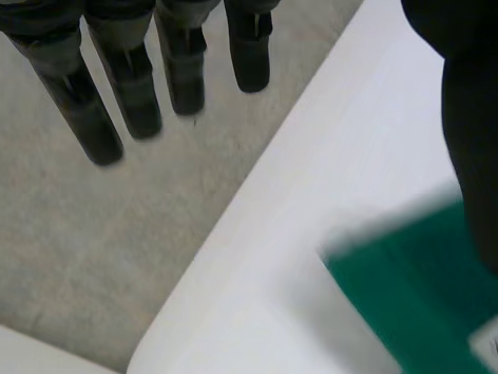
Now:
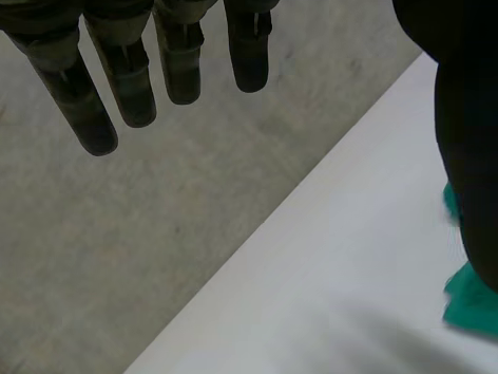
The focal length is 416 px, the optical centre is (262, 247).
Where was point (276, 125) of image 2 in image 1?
out of view
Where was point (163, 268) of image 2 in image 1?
[186, 175]
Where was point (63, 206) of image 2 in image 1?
[47, 109]
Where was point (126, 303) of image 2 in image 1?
[149, 225]
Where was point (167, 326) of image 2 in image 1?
[203, 246]
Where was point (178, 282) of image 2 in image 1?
[208, 190]
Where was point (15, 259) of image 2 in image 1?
[1, 187]
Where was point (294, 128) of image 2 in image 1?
out of view
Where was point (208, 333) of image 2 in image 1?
[265, 231]
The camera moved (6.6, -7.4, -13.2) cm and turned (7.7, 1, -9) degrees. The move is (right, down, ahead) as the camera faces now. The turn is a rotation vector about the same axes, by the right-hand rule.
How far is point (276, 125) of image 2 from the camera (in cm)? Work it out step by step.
In image 1: out of view, so can't triangulate
Estimated depth ≈ 71.0 cm
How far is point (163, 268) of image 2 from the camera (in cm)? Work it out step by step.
In image 1: (186, 175)
Lens distortion: small
With the camera's turn undone = (186, 175) rotated by (-7.7, -1, 9) degrees = (187, 220)
Disparity in y = 220 - 268 = -48 px
Pixels from centre = 220 - 247 = -27 px
Depth = (focal length · move down - pixels from centre · move ahead) / disparity = (416 · (-7.4) - (-27) · (-13.2)) / (-48) = (-3078.4 - 356.4) / (-48) = -3434.8 / (-48) = 71.6 cm
